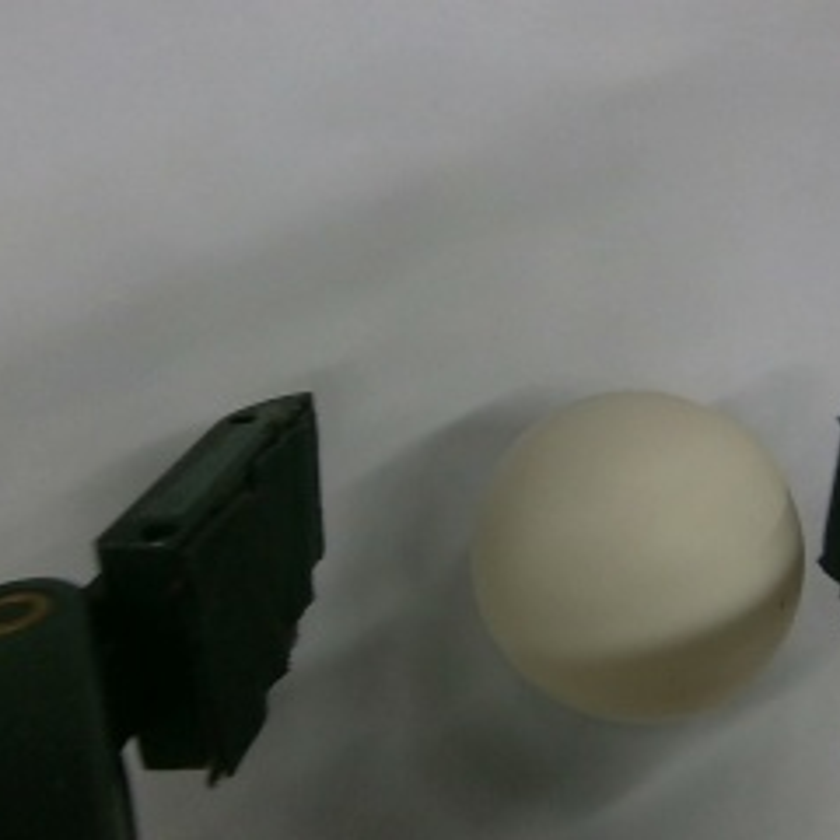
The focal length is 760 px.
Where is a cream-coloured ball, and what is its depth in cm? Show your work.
Pixel: (638, 530)
Opposite edges: (637, 393), (637, 719)
Size in the image = 719 - 393 = 326 px
Actual size ≈ 3.6 cm
Distance = focal length × actual size / size in the image = 760 × 3.6 / 326 = 8.4 cm
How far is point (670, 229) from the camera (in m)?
0.128
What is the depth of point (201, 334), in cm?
11.6
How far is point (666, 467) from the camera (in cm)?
8.0
